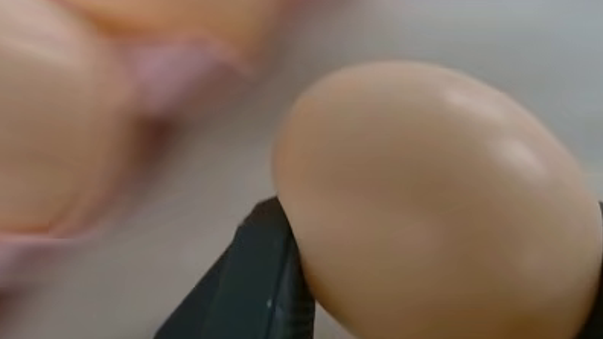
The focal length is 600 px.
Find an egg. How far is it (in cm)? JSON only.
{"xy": [445, 219], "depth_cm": 7.1}
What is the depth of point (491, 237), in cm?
7.0
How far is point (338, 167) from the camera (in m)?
0.076
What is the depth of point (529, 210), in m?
0.070
